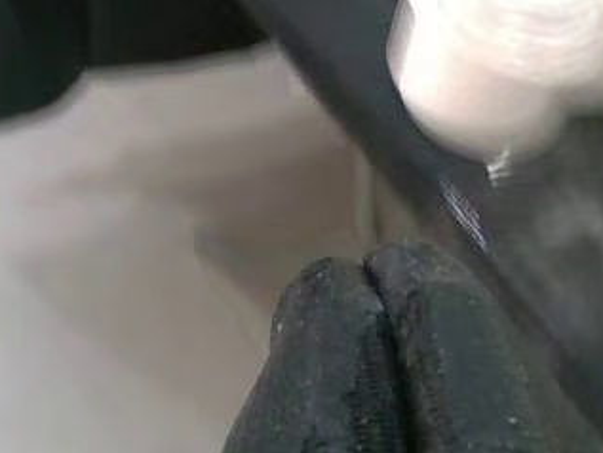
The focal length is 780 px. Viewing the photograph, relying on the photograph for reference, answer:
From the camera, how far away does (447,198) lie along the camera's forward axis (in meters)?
0.236

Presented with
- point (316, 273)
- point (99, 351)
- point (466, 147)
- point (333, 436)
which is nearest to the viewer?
point (333, 436)

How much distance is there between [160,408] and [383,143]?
614 mm

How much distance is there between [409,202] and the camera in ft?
0.794

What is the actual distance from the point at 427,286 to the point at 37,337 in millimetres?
798

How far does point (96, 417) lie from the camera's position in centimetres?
78.8

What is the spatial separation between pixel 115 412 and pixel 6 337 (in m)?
0.141

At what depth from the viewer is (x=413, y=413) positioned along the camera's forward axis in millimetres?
67

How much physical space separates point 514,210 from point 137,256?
0.691m

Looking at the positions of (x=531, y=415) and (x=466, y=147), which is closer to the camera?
(x=531, y=415)

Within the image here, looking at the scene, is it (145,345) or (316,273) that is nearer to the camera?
(316,273)

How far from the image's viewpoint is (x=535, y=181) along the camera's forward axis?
23.7cm

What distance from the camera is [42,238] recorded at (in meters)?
0.870

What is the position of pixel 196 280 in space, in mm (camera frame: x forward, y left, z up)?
(869, 116, -63)

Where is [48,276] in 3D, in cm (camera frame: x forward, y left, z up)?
(84.7, 27.5, -5.7)

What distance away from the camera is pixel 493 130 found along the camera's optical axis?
0.209 m

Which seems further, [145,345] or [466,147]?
[145,345]

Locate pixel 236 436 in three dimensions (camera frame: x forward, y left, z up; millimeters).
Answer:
(69, 6, -19)

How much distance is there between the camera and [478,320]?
0.241ft

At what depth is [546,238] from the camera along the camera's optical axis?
23.0 cm

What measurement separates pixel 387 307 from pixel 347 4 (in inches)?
7.80

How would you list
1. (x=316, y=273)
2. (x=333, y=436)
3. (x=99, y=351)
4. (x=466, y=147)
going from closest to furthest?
1. (x=333, y=436)
2. (x=316, y=273)
3. (x=466, y=147)
4. (x=99, y=351)

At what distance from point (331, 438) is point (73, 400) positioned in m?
0.784
